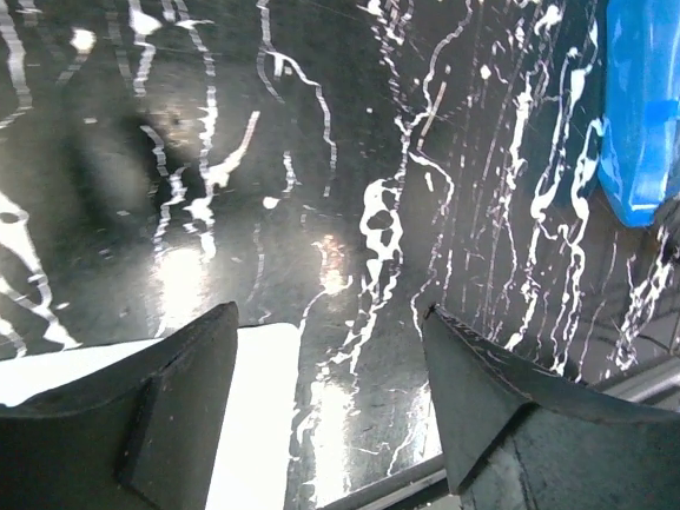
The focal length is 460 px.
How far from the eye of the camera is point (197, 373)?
106 mm

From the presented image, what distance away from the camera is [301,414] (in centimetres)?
25.2

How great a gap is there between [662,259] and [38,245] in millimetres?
473

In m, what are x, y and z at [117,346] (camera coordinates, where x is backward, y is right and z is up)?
(-0.189, -0.093, -0.038)

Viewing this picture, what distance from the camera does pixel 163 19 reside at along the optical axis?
162 millimetres

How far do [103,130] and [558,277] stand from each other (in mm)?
306

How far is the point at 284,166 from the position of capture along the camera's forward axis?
203 millimetres

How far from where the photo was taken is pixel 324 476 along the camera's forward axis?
10.89 inches

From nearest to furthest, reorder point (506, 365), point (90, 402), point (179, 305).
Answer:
point (90, 402) → point (506, 365) → point (179, 305)

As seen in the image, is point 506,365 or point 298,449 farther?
point 298,449

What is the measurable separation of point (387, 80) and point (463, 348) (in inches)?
5.92

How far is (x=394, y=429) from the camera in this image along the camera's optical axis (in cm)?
29.6

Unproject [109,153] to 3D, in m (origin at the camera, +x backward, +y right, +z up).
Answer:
(-0.166, -0.085, 0.037)

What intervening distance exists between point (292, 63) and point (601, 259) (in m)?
0.295

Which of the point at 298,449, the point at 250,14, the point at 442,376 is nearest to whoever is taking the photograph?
the point at 442,376

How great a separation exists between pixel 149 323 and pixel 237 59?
11.4 cm

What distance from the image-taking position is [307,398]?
0.822 ft

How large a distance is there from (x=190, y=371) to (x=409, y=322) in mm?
188

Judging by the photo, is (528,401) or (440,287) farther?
(440,287)

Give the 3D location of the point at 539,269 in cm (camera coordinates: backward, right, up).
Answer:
(-32.2, 13.9, -1.0)

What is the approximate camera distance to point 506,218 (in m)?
0.288

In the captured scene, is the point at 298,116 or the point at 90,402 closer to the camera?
the point at 90,402

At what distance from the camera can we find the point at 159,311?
0.636 feet
